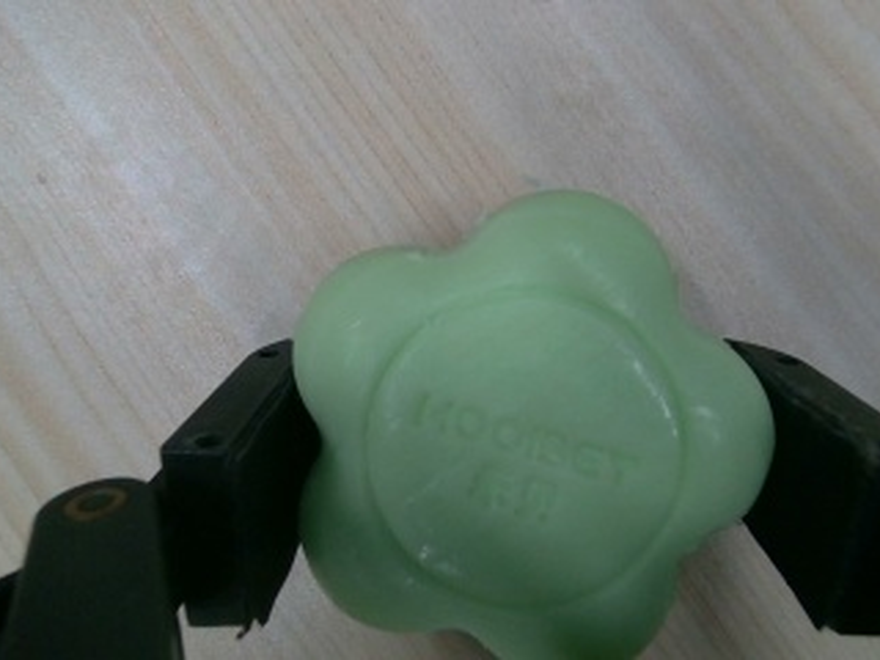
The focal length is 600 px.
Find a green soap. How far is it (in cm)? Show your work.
Pixel: (545, 424)
Opposite edges: (326, 437), (768, 416)
Span in pixels = √((768 - 326)² + (437 - 416)²) = 442 px
Actual span ≈ 5.2 cm
Distance = focal length · actual span / span in pixels = 600 · 5.2 / 442 = 7.1 cm
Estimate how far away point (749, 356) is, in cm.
10.1
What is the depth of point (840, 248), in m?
0.103
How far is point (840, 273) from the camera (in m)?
0.103
